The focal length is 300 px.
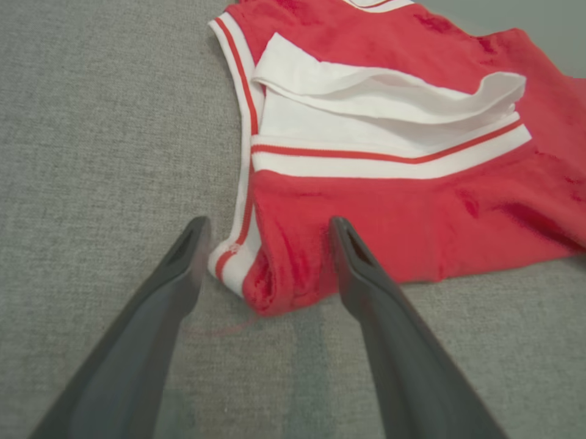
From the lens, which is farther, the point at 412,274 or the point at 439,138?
the point at 439,138

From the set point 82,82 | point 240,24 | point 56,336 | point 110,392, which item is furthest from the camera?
point 240,24

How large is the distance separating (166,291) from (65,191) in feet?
0.236

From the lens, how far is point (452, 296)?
14.5cm

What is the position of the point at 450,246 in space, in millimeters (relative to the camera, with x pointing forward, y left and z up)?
(148, -73, -12)

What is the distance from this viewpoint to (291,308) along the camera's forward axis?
0.359 feet

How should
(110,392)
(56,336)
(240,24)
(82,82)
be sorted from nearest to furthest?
(110,392)
(56,336)
(82,82)
(240,24)

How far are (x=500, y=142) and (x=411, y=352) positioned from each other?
0.149 metres

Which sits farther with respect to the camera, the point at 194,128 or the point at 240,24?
the point at 240,24

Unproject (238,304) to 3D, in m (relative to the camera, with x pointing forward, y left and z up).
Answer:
(0.112, 0.021, -0.032)

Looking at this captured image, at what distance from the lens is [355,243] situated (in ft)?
0.310

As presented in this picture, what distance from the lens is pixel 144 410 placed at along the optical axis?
0.197 feet

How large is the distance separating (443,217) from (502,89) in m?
0.066

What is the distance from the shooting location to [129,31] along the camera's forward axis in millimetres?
150

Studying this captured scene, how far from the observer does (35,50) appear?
0.126m

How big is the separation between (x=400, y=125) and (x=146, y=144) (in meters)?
0.124

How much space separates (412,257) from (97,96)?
0.528ft

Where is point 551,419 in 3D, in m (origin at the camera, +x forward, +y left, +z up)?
(0.142, -0.117, -0.091)

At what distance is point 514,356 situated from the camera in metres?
0.145

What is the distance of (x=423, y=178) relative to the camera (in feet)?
0.501

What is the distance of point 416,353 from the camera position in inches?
2.56

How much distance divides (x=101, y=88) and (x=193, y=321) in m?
0.116

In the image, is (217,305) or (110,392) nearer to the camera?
(110,392)
